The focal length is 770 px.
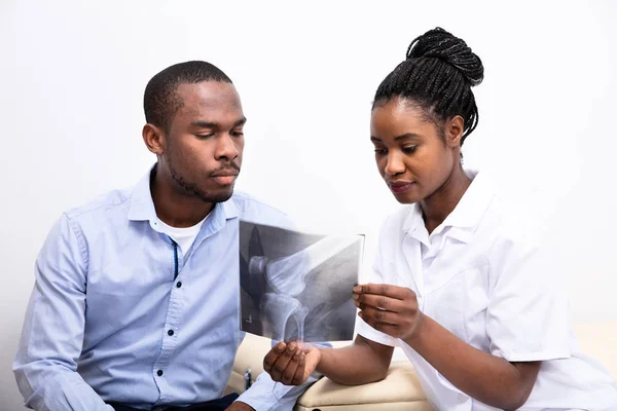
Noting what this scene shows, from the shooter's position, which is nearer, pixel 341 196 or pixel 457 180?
pixel 457 180

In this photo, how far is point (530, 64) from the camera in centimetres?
264

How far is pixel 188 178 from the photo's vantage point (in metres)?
1.69

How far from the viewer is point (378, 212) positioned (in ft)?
8.50

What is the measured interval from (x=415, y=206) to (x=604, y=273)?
4.63 feet

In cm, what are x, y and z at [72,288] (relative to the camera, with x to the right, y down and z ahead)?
(-51, 18, 166)

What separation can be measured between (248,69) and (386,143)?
1060mm

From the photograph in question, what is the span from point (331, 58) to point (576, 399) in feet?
4.63

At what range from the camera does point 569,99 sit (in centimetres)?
267

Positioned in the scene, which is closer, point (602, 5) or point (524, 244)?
point (524, 244)

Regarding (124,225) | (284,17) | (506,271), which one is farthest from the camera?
(284,17)

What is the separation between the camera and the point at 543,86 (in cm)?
265

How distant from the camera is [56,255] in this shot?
1667mm

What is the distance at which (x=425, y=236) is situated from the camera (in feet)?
5.23

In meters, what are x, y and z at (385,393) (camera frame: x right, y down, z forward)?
(0.17, 0.42, 1.70)

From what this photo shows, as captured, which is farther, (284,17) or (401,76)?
(284,17)

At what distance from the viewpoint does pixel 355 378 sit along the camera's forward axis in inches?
66.2

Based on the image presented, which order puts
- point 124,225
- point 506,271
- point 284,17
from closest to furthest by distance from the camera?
point 506,271
point 124,225
point 284,17

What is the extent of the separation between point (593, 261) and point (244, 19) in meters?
1.50

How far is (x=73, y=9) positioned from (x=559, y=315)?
1564 millimetres

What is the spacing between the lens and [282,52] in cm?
247

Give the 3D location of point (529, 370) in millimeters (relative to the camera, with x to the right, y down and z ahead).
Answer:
(422, 315, 1468)

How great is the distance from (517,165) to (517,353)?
1.33 meters
